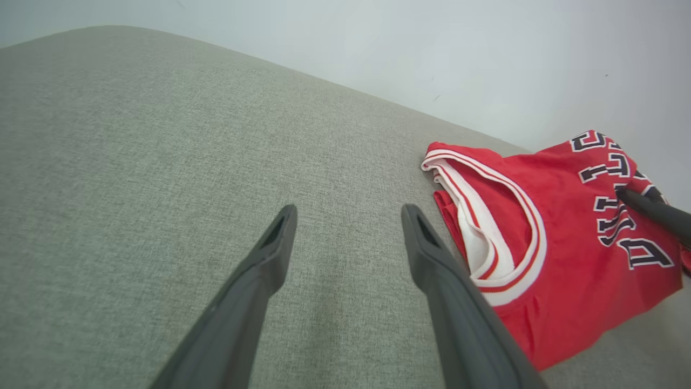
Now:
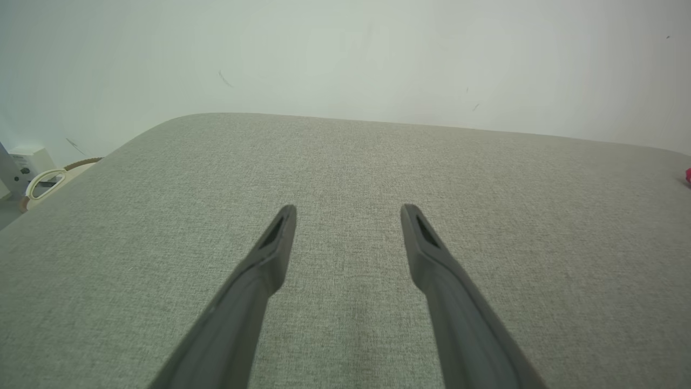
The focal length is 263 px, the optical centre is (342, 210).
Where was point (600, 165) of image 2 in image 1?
hidden
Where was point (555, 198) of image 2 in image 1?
hidden
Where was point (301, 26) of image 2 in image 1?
out of view
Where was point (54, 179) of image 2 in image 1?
out of view
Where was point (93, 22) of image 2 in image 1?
out of view
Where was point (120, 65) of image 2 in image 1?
out of view
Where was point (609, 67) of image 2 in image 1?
[548, 94]
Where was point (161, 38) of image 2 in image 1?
out of view
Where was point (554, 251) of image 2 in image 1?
hidden
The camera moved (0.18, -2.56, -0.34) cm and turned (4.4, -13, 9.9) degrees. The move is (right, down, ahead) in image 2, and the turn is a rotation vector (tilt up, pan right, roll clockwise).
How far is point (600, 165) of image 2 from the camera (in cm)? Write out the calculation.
In image 1: hidden, so can't triangulate
Depth ≈ 32.3 cm
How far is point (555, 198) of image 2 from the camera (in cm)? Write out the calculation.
In image 1: hidden, so can't triangulate
Depth ≈ 25.3 cm
